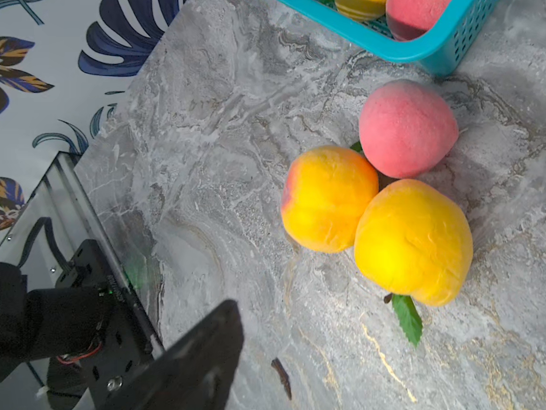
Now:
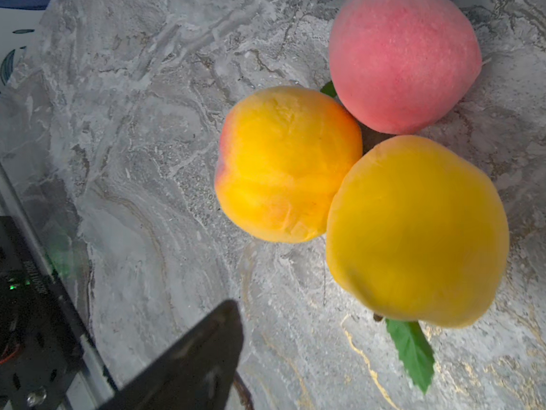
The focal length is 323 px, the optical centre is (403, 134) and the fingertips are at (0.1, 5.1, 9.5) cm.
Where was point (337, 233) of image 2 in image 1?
[362, 240]
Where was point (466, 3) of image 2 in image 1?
[452, 89]
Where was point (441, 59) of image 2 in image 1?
[429, 132]
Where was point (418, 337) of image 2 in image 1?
[412, 309]
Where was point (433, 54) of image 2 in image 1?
[424, 129]
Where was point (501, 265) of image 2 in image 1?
[464, 263]
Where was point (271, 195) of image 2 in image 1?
[320, 216]
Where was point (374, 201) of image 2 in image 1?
[387, 219]
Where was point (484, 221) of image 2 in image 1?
[453, 233]
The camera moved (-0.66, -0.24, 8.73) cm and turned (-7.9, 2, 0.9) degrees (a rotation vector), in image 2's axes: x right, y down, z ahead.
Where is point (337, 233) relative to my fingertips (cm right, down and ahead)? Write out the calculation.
In image 1: (362, 240)
Lens distortion: small, but non-square pixels can throw off triangulation
Depth ≈ 13.6 cm
Right of the camera ≈ -2.8 cm
Down from the camera ≈ 3.9 cm
From the fingertips = (right, down, depth) − fingertips = (-2.8, 3.9, 13.6) − (0.1, 5.1, 9.5) = (-2.9, -1.2, 4.1) cm
Is that point where the fingertips would close? no
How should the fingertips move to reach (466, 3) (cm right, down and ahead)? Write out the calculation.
In image 1: (452, 89)
Lens distortion: small, but non-square pixels can throw off triangulation
Depth ≈ 20.7 cm
Right of the camera ≈ 4.0 cm
Down from the camera ≈ -7.8 cm
From the fingertips = (right, down, depth) − fingertips = (4.0, -7.8, 20.7) − (0.1, 5.1, 9.5) = (3.9, -12.9, 11.2) cm
Is that point where the fingertips would close? no
